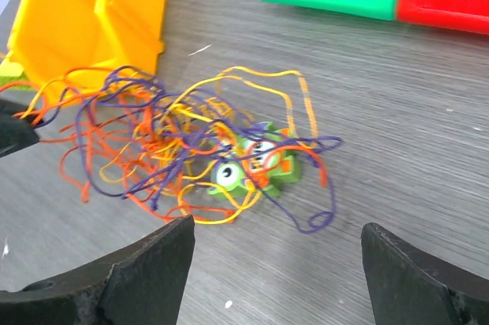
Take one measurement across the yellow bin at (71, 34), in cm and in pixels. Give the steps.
True span: about 14.0 cm
Opposite edges: (8, 42), (162, 42)
Span in the image = 162 - 8 = 154 px
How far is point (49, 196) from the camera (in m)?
0.355
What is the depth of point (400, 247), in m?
0.109
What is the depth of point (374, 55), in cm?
25.9
